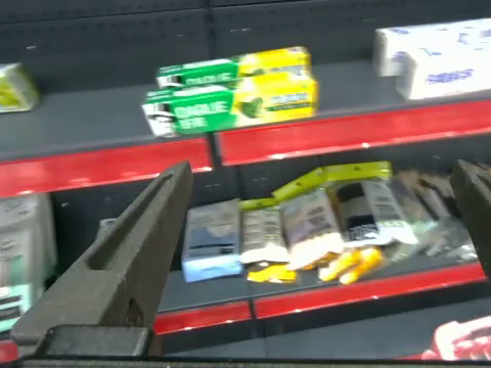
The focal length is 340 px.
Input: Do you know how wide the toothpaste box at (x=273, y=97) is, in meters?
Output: Approximately 0.044 meters.
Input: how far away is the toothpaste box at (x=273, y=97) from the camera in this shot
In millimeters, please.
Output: Approximately 372 millimeters.
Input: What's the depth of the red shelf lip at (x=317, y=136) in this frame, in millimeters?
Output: Approximately 400 millimeters.
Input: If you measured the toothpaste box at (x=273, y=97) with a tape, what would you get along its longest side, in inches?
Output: Approximately 7.4 inches.
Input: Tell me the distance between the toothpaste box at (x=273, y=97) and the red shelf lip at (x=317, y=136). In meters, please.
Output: Approximately 0.069 meters.
